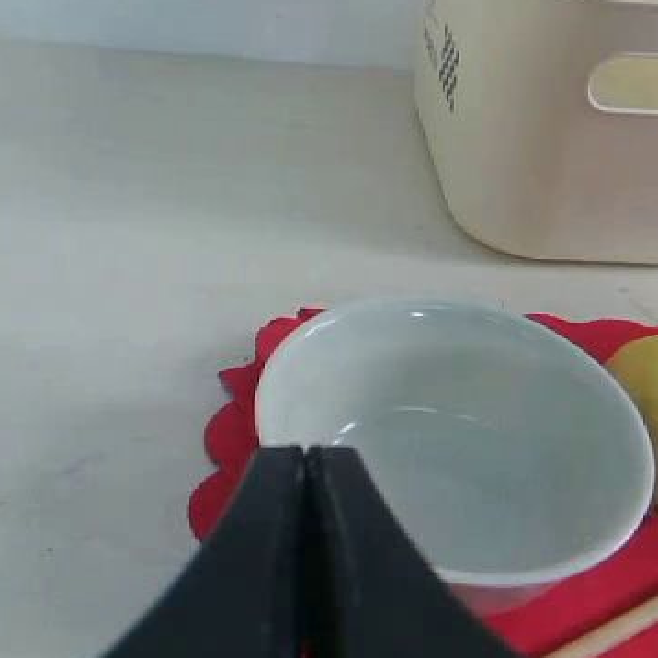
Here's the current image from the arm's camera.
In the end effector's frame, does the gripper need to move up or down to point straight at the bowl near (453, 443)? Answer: It's down in the gripper's frame.
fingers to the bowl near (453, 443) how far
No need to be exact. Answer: 0.23 m from the fingertips.
